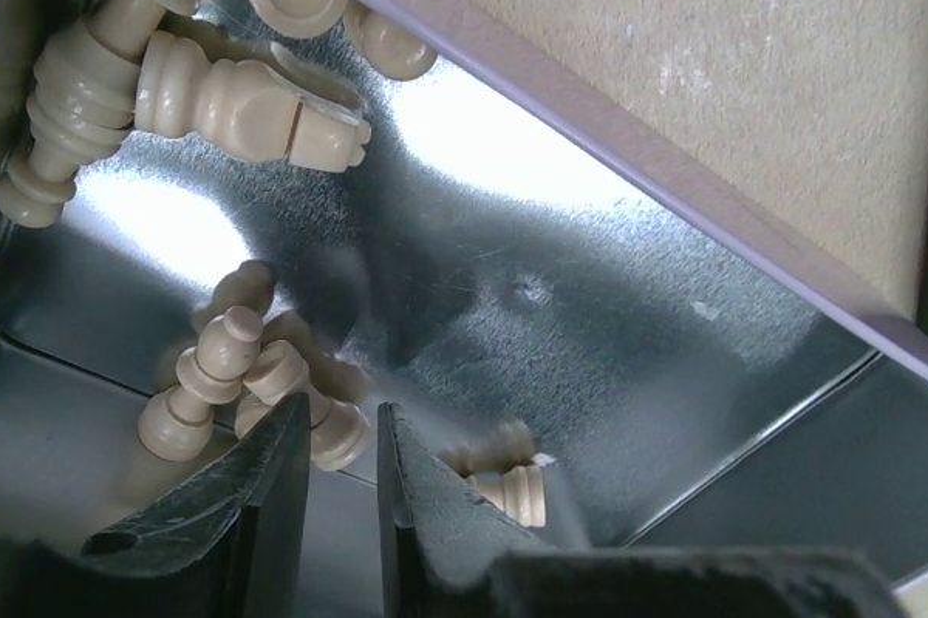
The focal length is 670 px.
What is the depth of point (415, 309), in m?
0.153
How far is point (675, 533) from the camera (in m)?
0.190
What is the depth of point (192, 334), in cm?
15.5
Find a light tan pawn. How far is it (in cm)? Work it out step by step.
Position in the image: (174, 427)
Endpoints: (177, 365), (231, 401)
Size in pixels = sqrt((231 - 177)^2 + (401 - 365)^2) = 65 px
Real size: about 1.4 cm
Depth = focal length * real size / size in pixels = 670 * 1.4 / 65 = 14.4 cm
